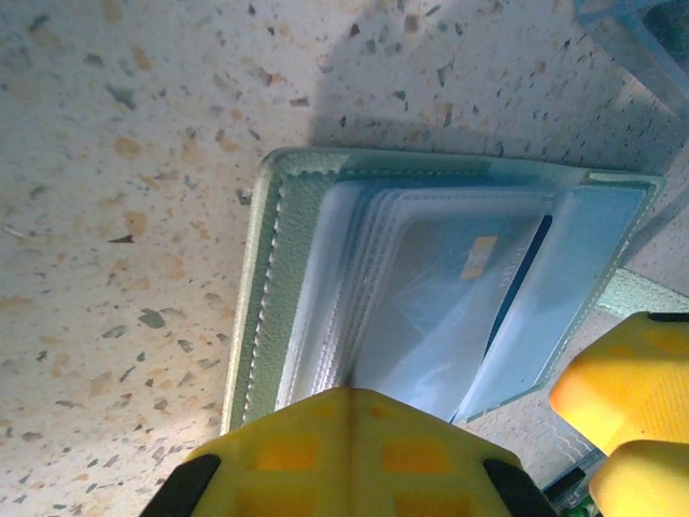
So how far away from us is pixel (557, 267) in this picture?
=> Looks like 13.5 centimetres.
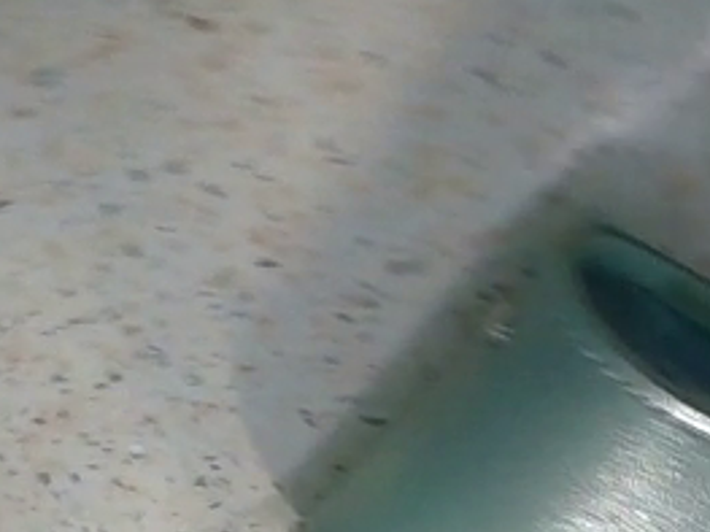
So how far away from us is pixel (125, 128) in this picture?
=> Looks like 14.7 centimetres.
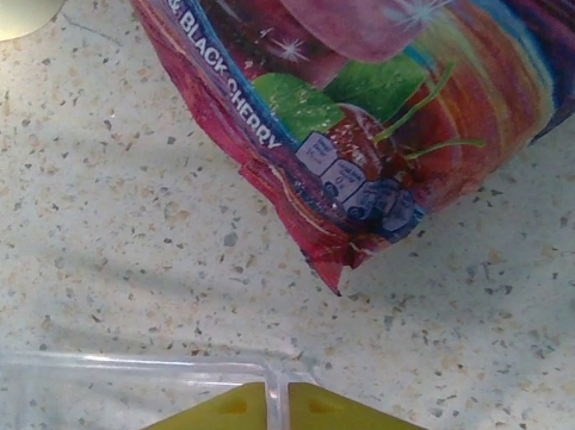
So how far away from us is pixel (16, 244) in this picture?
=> Looks like 17.1 centimetres.
